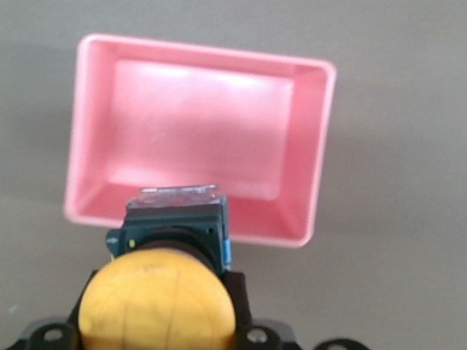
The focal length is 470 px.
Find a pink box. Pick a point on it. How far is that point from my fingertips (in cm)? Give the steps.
Where the fingertips would meet: at (170, 301), depth ≈ 16.4 cm
Pink box: at (171, 114), depth ≈ 33.3 cm
Ahead = object depth - fingertip depth = 33.3 - 16.4 = 16.9 cm
Right of the fingertips ≈ -1.0 cm
Down from the fingertips ≈ -7.2 cm
Distance = √(ahead² + right² + down²) = √(16.9² + (-1.0)² + (-7.2)²) = 18.4 cm
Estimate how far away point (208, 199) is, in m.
0.175
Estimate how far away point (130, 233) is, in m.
0.143
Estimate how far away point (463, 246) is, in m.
0.347
